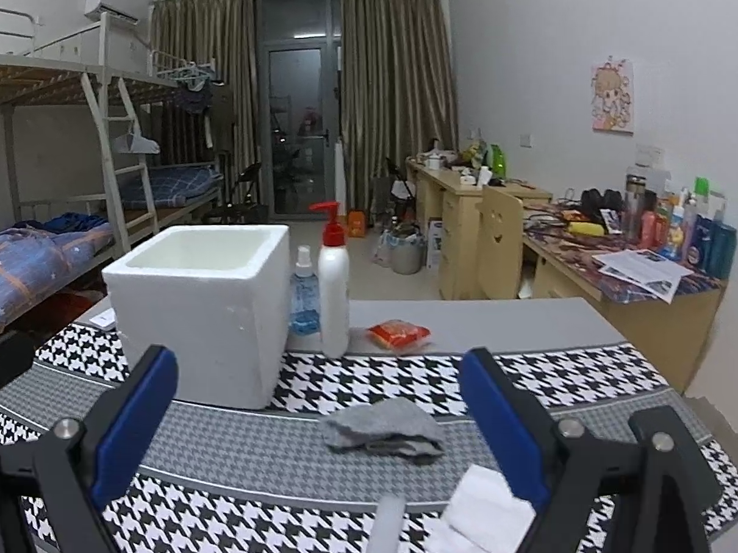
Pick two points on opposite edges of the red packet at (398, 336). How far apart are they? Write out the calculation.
True span ≈ 8.4 cm
Edge pixels: (367, 329), (426, 343)
Span in pixels = √((426 − 367)² + (343 − 329)²) = 61 px
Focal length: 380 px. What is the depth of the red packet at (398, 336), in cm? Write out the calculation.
Depth = focal length × true span / span in pixels = 380 × 8.4 / 61 = 52.3 cm
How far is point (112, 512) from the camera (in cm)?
22.7
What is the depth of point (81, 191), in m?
2.835
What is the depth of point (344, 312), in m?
0.462
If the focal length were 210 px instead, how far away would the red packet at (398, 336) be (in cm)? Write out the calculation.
Depth = focal length × true span / span in pixels = 210 × 8.4 / 61 = 28.9 cm
